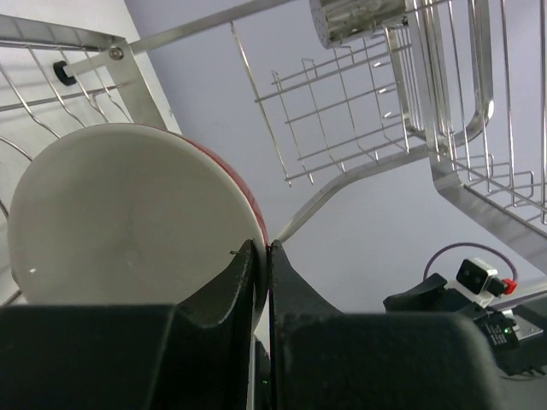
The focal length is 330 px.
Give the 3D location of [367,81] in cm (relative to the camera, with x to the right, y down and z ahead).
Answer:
(18.4, -26.2, 68.7)

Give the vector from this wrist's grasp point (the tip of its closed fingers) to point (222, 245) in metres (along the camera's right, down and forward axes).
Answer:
(-0.021, -0.005, 0.025)

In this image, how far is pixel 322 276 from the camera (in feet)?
2.904

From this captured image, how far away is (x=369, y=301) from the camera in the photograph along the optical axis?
932 mm

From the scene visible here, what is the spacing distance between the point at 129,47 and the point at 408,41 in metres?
0.304

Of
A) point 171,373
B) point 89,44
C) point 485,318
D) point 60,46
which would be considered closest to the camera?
point 171,373

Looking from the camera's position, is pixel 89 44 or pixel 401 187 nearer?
pixel 89 44

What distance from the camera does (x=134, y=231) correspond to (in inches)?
7.13

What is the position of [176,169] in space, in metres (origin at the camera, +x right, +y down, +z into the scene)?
(-0.049, -0.018, 0.159)

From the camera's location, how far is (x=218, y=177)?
0.449 ft

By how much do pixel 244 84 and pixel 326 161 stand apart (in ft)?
0.791

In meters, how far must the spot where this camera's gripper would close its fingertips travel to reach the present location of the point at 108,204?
0.087

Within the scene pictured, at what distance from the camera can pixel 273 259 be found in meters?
0.124

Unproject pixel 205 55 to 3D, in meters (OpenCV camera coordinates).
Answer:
(-0.143, -0.298, 0.646)

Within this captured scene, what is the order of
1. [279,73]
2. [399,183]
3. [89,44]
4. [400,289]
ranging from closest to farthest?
[89,44], [279,73], [399,183], [400,289]

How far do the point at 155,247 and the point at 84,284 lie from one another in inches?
1.53

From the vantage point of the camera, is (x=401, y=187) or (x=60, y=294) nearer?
(x=60, y=294)

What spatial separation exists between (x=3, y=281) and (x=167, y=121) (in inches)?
17.96

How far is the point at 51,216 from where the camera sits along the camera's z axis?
0.513ft

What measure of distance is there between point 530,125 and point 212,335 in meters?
0.873

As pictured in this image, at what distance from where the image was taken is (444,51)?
358mm

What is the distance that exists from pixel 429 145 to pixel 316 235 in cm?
48.4

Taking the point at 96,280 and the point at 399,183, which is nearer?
the point at 96,280

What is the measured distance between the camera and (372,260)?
0.874 metres

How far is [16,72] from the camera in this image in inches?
10.79

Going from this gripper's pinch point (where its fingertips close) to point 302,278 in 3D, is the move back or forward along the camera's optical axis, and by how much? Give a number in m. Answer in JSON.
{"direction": "back", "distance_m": 0.046}

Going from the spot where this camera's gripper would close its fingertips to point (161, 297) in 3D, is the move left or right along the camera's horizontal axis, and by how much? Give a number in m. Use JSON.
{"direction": "left", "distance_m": 0.055}
